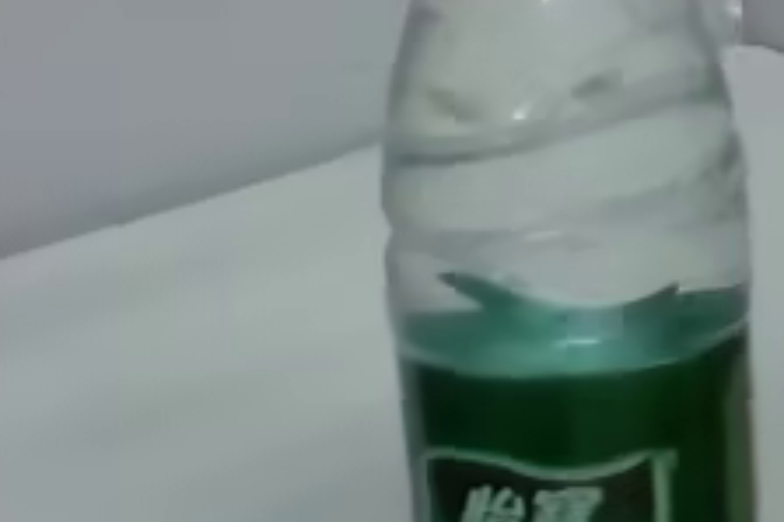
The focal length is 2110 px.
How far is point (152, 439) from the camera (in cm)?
63.8
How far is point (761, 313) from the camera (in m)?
0.647
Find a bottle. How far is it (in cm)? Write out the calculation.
Pixel: (561, 194)
Opposite edges: (389, 288), (746, 273)
Apparent size = sqrt((746 - 389)^2 + (288 - 273)^2) = 357 px
True size ≈ 5.9 cm
Distance from the camera = focal length * true size / apparent size = 2110 * 5.9 / 357 = 34.9 cm
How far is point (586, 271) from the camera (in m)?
0.336
